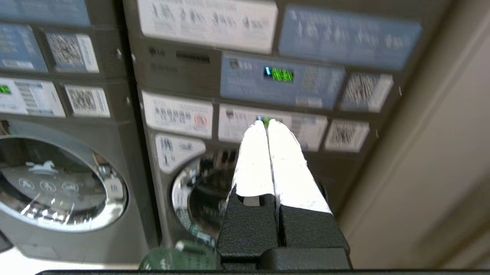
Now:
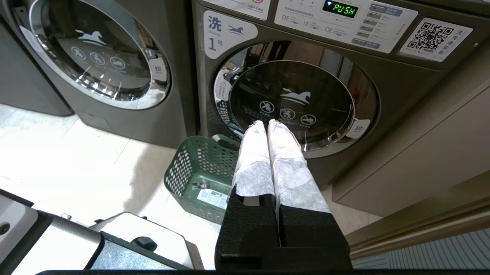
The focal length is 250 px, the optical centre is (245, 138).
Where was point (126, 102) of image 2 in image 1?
[79, 224]
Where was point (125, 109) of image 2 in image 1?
[77, 232]
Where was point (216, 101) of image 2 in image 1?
[175, 208]
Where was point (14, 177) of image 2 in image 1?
out of view
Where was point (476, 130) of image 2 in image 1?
[405, 197]
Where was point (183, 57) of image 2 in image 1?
[139, 173]
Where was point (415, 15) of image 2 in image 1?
[325, 121]
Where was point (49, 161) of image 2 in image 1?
out of view
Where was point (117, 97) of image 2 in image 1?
[69, 221]
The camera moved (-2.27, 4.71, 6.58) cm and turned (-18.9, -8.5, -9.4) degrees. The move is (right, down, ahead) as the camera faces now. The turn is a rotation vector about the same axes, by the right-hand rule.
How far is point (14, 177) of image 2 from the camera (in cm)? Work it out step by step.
In image 1: out of view, so can't triangulate
Depth by eye ≈ 115.6 cm
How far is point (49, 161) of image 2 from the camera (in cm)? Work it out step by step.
In image 1: out of view, so can't triangulate
Depth by eye ≈ 120.5 cm
